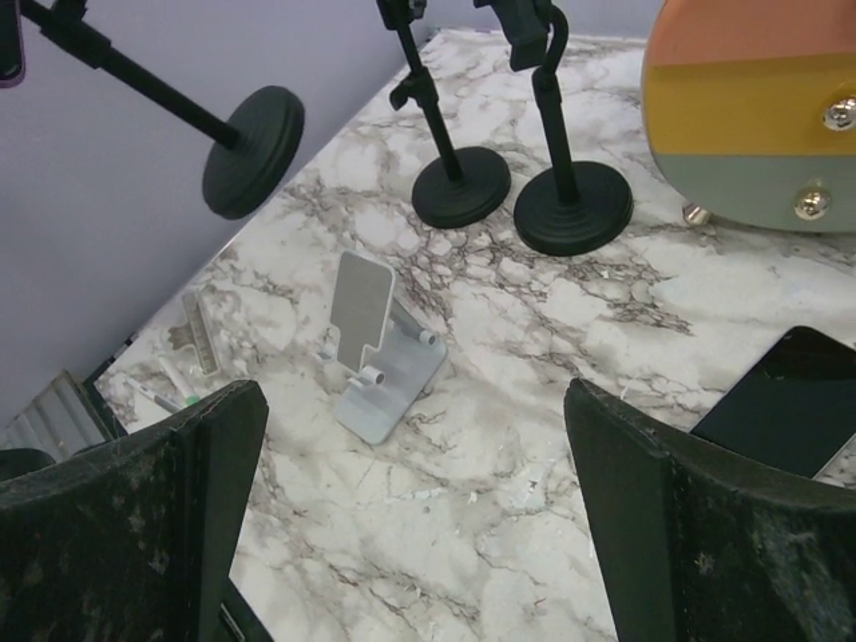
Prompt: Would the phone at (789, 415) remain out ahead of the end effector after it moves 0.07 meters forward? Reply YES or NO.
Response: YES

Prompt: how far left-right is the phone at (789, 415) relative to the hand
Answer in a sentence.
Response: Laterally, the phone at (789, 415) lies away from the gripper tips by 0.242 meters to the right.

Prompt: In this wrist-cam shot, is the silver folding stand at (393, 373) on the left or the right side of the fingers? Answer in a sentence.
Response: With respect to the fingers, the silver folding stand at (393, 373) is located on the left.

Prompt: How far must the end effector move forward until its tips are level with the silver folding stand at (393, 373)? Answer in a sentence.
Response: The forward distance from the fingertips along the approach axis to the silver folding stand at (393, 373) is 0.191 meters.

